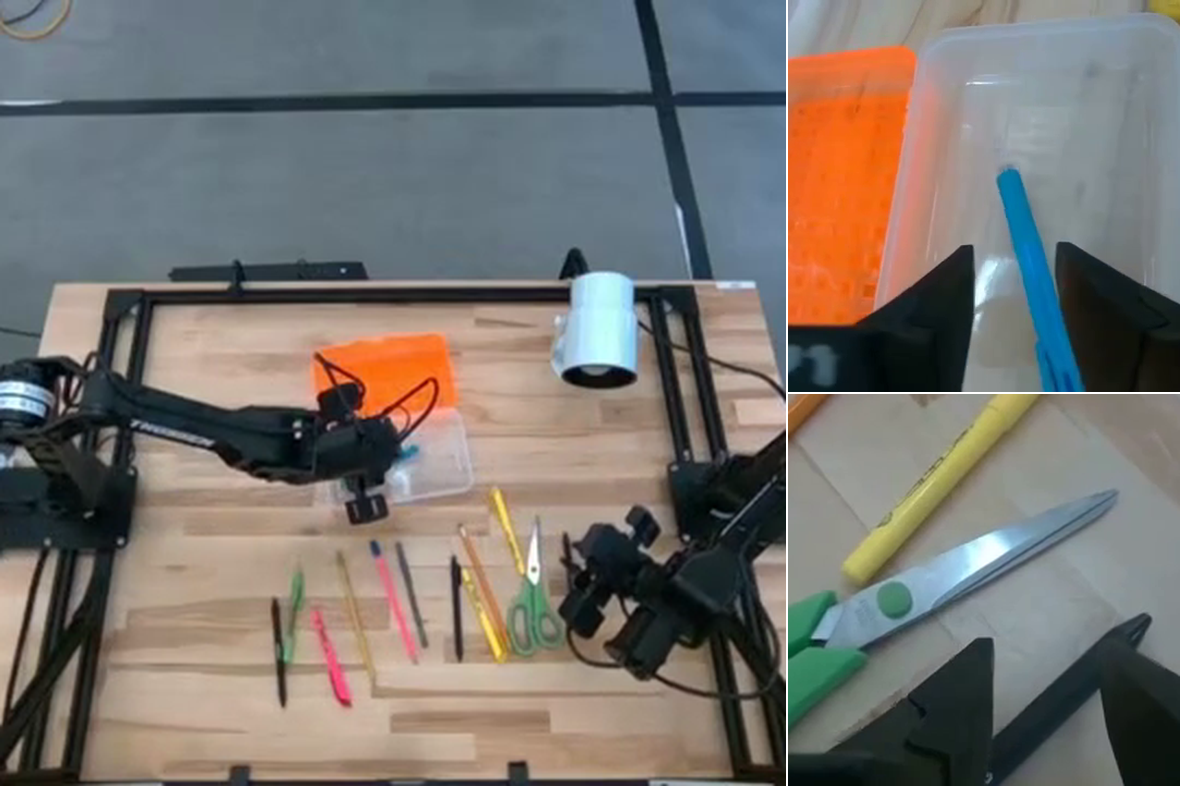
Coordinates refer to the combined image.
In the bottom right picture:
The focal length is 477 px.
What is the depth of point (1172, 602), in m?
0.149
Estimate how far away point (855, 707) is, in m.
0.134
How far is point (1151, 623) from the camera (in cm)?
14.6
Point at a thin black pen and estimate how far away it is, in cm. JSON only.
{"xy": [1060, 702], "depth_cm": 13.5}
